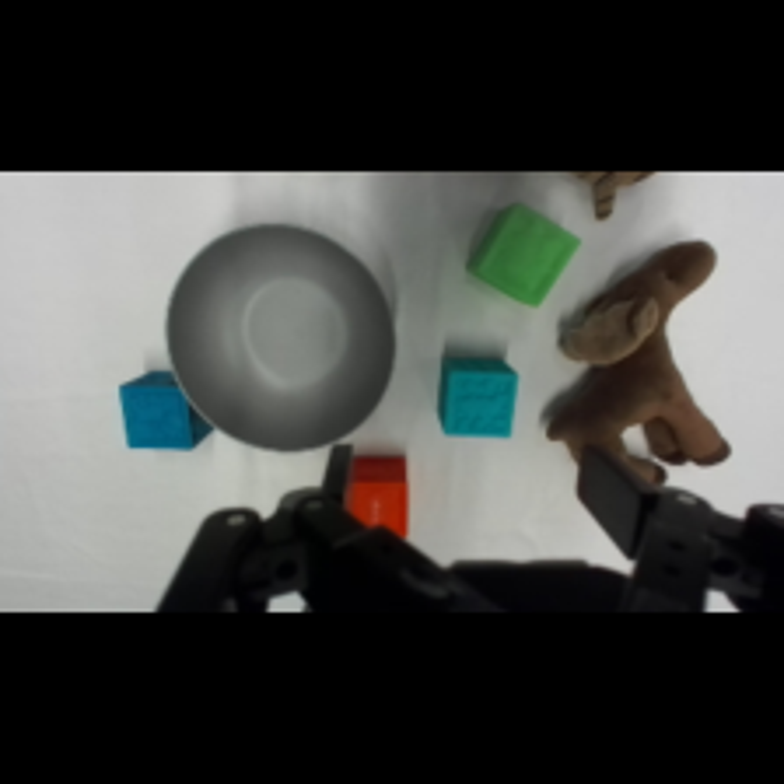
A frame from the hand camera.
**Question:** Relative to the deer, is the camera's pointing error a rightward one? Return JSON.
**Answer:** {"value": "no"}

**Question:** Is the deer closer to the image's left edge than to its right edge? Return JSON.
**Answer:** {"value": "no"}

